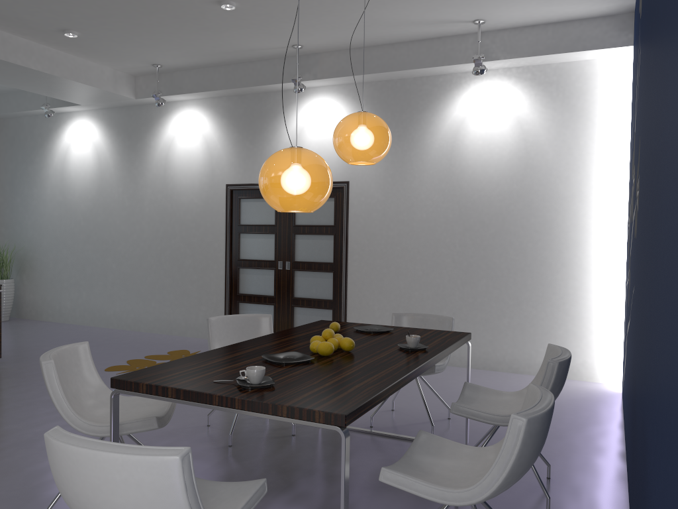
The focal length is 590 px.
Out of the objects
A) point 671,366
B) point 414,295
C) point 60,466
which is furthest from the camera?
point 414,295

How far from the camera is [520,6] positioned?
5.29 meters

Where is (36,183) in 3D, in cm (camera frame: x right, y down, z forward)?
(-473, -110, 919)

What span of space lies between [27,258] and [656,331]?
378 inches

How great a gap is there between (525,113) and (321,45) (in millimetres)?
2310

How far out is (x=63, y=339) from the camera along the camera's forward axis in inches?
301

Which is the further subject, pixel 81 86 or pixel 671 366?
pixel 81 86

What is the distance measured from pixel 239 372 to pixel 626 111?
15.8 feet

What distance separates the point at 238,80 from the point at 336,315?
3119 millimetres

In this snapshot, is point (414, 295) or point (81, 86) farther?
point (81, 86)

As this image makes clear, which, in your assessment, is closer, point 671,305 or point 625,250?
point 671,305

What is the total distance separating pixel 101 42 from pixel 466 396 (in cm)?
552

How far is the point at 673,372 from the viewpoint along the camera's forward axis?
4.05 ft

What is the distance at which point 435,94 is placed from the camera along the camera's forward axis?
6.47 m

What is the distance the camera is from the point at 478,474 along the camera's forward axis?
7.73 ft

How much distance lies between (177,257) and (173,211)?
0.63m

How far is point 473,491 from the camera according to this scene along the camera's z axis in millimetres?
2126

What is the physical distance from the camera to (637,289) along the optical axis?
3024mm

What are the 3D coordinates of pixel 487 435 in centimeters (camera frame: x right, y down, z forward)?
(88, 107, 348)

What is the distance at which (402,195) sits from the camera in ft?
21.9

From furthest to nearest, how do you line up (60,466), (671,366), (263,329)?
(263,329) → (60,466) → (671,366)

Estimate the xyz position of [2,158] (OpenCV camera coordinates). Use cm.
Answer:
(-546, -155, 952)

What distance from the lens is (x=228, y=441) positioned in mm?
4004
